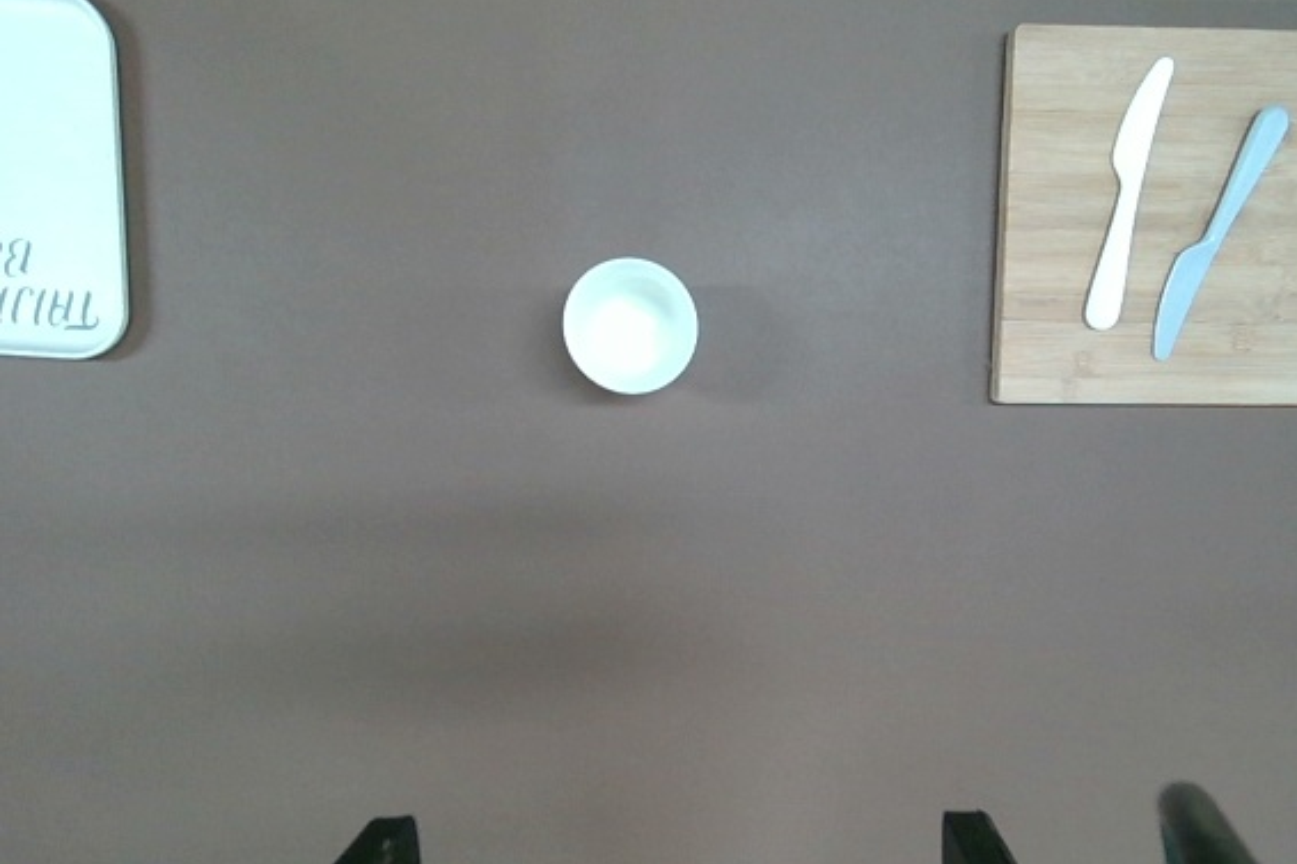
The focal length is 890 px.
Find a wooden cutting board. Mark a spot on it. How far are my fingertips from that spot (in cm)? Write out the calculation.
Where the fingertips would meet: at (680, 826), depth ≈ 16.4 cm
Wooden cutting board: at (1284, 283), depth ≈ 59.1 cm
Forward = object depth − fingertip depth = 59.1 − 16.4 = 42.7 cm
Right of the fingertips ≈ 37.8 cm
Down from the fingertips ≈ -20.8 cm
Straight-line distance = √(forward² + right² + down²) = √(42.7² + 37.8² + (-20.8)²) = 60.7 cm
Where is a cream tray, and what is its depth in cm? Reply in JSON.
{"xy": [46, 168], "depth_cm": 54.7}
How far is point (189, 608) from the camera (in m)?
0.597
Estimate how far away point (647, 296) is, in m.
0.525
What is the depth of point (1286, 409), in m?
0.616
